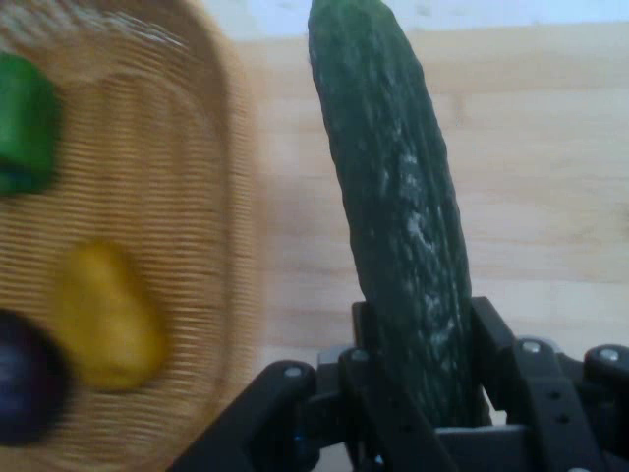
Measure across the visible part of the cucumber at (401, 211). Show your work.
Real span ≈ 3.0 cm
Opposite edges: (349, 223), (455, 199)
Span in the image = √((455 - 349)² + (223 - 199)²) = 109 px
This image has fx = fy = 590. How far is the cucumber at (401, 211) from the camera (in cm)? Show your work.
Distance = focal length · real span / span in the image = 590 · 3.0 / 109 = 16.2 cm
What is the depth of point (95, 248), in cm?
36.9
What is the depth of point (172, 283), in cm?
37.5
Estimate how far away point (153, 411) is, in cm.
36.7
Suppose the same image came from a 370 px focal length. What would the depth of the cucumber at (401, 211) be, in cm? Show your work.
Distance = focal length · real span / span in the image = 370 · 3.0 / 109 = 10.2 cm
